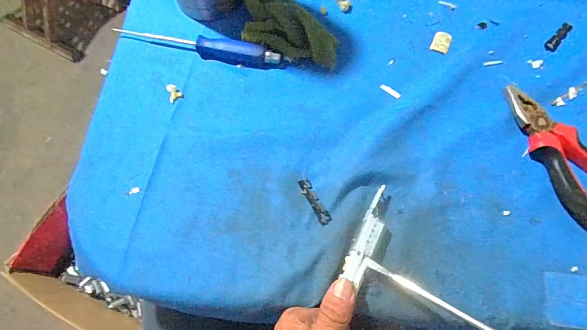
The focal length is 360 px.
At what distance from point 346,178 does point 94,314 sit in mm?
729

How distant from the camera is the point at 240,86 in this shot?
37.7 cm

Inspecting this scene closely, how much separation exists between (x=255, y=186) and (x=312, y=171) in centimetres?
5.6

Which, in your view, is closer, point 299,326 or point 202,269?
point 299,326

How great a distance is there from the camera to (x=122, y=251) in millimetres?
315

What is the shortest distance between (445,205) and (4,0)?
1.653 m

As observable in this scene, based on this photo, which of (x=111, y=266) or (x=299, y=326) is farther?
(x=111, y=266)

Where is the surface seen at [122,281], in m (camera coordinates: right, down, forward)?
(-0.147, 0.100, 0.307)

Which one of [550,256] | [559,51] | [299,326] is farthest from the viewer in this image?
[559,51]

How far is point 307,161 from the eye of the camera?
0.340 metres

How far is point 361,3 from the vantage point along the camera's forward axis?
0.411 m

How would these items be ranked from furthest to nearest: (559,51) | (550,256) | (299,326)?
(559,51), (550,256), (299,326)

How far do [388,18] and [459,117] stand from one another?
141mm

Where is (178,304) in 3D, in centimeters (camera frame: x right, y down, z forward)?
(-9.9, 11.9, 30.4)

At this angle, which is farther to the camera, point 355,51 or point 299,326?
point 355,51

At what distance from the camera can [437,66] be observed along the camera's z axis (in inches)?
14.78

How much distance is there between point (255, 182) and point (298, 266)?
0.291 ft

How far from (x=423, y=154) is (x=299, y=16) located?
18.7 cm

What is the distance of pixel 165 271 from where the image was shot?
1.013ft

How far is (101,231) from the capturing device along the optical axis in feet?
1.060

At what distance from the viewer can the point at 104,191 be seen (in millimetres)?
336

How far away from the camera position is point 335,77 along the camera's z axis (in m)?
0.375

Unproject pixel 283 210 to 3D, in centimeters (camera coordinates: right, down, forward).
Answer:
(-0.9, 4.2, 32.6)
